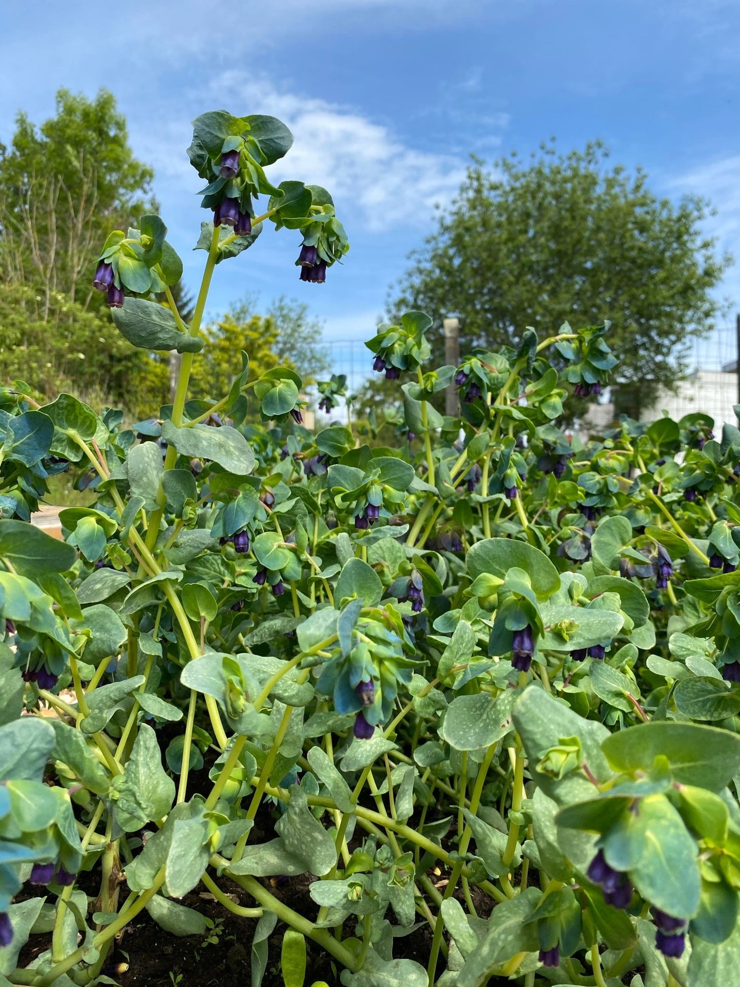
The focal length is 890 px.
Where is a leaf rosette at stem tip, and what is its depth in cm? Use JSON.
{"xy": [401, 345], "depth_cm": 71.8}
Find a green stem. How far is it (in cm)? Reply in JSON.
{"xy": [677, 526], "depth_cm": 77.0}
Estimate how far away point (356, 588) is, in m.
0.48
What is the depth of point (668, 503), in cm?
90.8
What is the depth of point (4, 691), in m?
0.47
